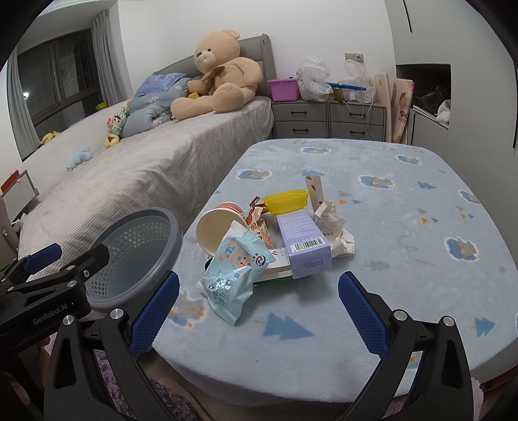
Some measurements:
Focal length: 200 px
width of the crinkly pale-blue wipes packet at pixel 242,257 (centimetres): 5.3
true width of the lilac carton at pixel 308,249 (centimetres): 4.4
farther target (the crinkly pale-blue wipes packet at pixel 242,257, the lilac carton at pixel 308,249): crinkly pale-blue wipes packet
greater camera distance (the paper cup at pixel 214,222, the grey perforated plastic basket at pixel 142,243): grey perforated plastic basket
